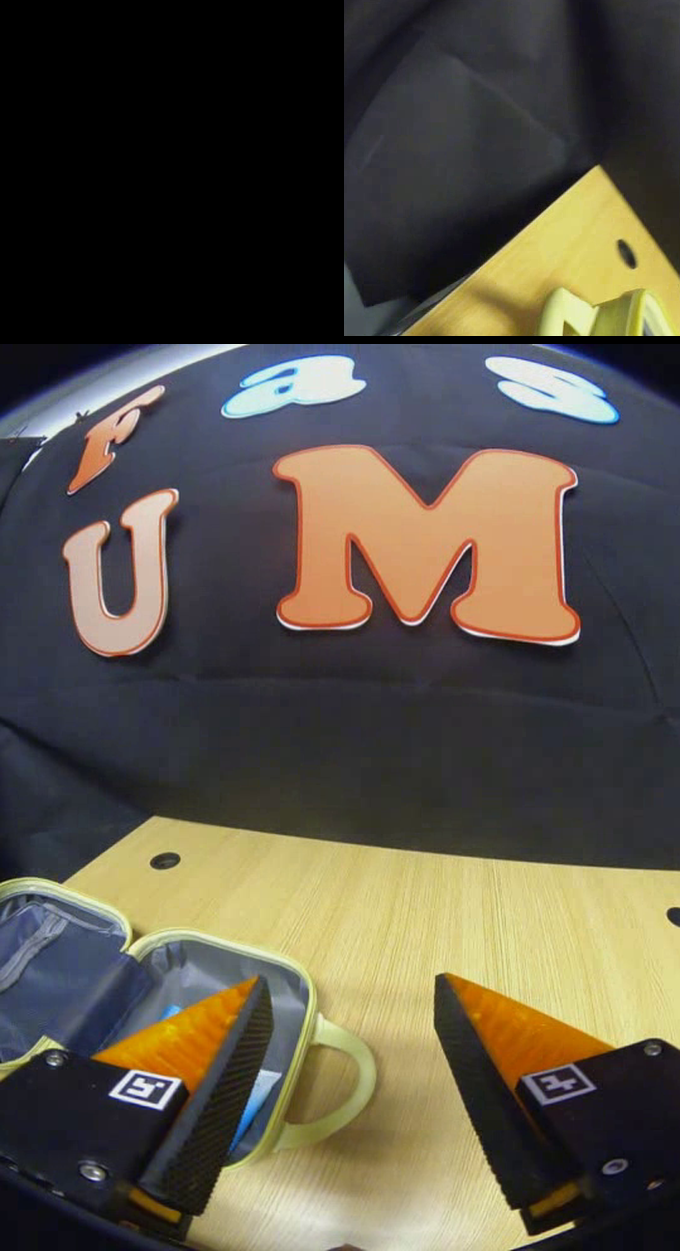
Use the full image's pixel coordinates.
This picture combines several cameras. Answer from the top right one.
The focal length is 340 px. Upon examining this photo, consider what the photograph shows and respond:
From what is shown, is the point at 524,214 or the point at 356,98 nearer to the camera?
the point at 356,98

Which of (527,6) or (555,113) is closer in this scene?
(527,6)

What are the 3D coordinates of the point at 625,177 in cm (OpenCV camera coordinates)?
(22.6, 1.8, 63.6)

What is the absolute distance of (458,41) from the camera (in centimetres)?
60.2

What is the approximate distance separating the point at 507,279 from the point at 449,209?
19.86 inches

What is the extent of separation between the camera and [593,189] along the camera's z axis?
59.7 cm

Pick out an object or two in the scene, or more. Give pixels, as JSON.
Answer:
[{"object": "suitcase", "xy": [608, 333]}]

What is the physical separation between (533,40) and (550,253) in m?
0.44

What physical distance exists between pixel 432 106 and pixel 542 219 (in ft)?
1.31

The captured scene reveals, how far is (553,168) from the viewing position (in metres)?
0.71

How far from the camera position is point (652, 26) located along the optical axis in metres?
0.50

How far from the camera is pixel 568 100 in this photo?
0.64 metres

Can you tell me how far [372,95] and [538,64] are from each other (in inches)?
14.05

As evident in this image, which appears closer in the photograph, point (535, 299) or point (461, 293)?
point (461, 293)

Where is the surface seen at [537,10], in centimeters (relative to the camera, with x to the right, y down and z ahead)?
(3.8, -33.3, 55.3)

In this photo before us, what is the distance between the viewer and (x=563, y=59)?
23.62 inches

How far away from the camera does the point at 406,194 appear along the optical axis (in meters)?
0.79

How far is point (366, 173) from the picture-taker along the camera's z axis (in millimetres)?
788
